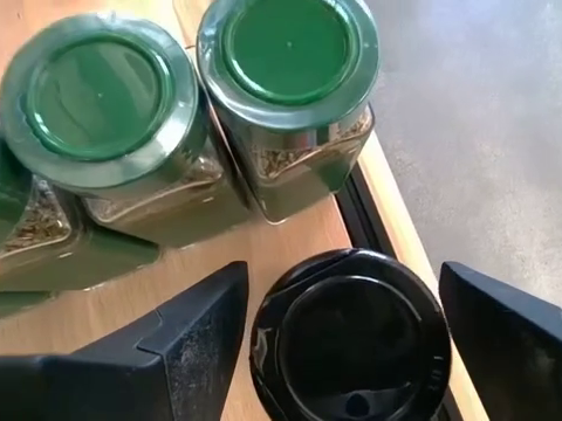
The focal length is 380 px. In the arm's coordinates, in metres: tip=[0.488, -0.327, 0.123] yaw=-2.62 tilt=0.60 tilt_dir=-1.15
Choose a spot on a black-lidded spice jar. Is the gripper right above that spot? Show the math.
Black-lidded spice jar: at (350, 333)
Spot straight below the gripper: (348, 279)
Error right in the picture ≈ -0.004 m
Error up in the picture ≈ -0.014 m
Picture right, in the arm's axes = (cos(yaw), sin(yaw)) = (cos(-2.62), sin(-2.62)) = (-0.867, -0.498)
Picture up, in the arm's axes = (-sin(yaw), cos(yaw)) = (0.498, -0.867)
Move = error right × picture right + error up × picture up = -0.004 × (-0.867, -0.498) + (-0.014) × (0.498, -0.867) = (-0.004, 0.014) m
Goal = tip + move = (0.488, -0.327) + (-0.004, 0.014) = (0.484, -0.313) m
Length of the move = √((-0.004)² + 0.014²) = 0.015 m
Lined up (within 0.02 m)? 0.015 < 0.02, so yes
